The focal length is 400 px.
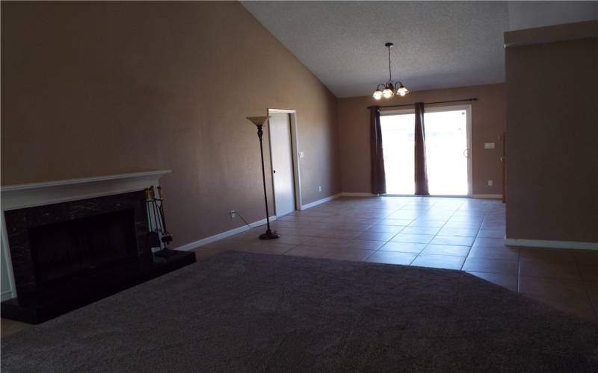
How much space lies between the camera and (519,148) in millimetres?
4617

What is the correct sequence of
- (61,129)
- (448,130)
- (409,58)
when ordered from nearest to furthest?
1. (61,129)
2. (409,58)
3. (448,130)

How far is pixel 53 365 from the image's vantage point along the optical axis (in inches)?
99.5

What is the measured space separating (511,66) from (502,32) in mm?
2111

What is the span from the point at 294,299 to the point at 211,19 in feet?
14.1

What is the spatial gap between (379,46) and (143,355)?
20.1 ft

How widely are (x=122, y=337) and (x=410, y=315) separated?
2.09 meters

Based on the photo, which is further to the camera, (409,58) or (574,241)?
(409,58)

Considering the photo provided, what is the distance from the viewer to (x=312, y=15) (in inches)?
247

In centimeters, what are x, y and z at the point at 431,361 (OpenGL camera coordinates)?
(77, -102, -231)

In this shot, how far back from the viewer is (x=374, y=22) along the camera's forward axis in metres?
6.22

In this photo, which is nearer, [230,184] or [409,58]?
[230,184]

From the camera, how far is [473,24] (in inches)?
238

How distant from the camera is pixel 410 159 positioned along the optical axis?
940 cm

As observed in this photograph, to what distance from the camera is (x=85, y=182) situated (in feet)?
12.9

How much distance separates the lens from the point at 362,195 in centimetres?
970

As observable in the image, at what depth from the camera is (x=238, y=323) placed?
2984 mm

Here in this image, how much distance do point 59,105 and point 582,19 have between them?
5466mm

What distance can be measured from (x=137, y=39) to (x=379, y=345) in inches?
166

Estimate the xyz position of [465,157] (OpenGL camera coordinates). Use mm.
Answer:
(3540, 613, -8492)

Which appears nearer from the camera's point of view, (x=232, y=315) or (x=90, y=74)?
(x=232, y=315)

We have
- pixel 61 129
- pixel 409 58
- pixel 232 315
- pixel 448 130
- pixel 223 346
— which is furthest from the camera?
pixel 448 130

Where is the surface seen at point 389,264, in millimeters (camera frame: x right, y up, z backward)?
(957, -823, -4203)
